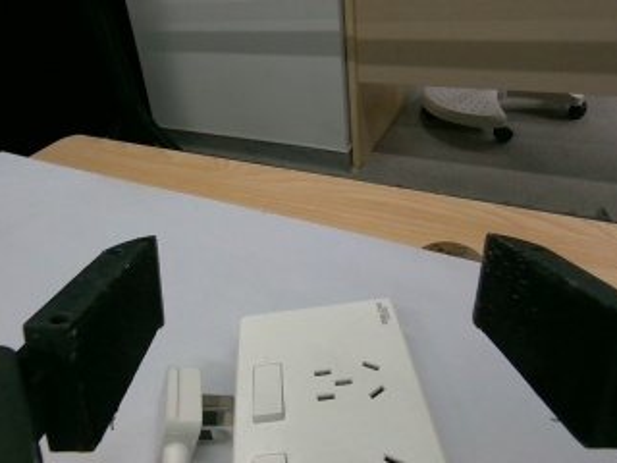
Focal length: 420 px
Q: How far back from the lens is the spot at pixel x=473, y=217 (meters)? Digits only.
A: 0.355
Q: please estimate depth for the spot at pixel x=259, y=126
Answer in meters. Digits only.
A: 1.629
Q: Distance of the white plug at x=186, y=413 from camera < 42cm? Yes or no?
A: Yes
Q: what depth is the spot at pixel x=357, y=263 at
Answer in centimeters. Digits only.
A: 29.5
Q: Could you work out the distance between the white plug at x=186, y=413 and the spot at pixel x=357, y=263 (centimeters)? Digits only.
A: 15.5
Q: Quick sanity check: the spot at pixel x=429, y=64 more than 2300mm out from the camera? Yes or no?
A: No
